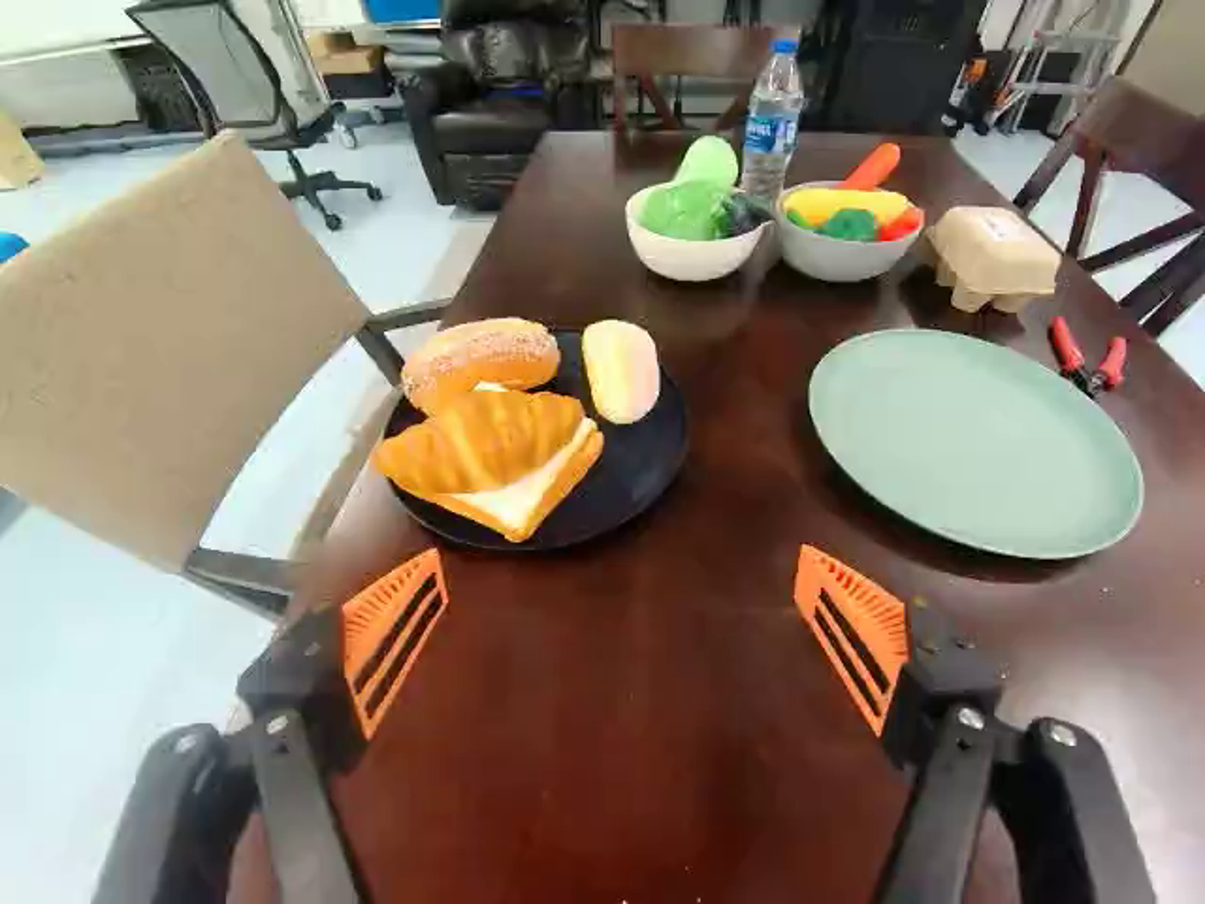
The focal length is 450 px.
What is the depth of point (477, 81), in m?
2.164
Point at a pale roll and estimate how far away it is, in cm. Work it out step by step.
Pixel: (624, 371)
Opposite edges: (586, 371), (659, 371)
Size in the image = 659 - 586 = 73 px
True size: about 6.1 cm
Depth = focal length * true size / size in the image = 450 * 6.1 / 73 = 37.6 cm
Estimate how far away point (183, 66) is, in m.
1.680
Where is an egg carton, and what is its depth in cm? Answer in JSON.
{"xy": [993, 251], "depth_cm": 46.5}
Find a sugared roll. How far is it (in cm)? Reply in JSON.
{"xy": [481, 356], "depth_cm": 37.2}
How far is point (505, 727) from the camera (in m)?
0.255
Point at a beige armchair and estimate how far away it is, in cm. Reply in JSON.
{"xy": [160, 339], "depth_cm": 47.6}
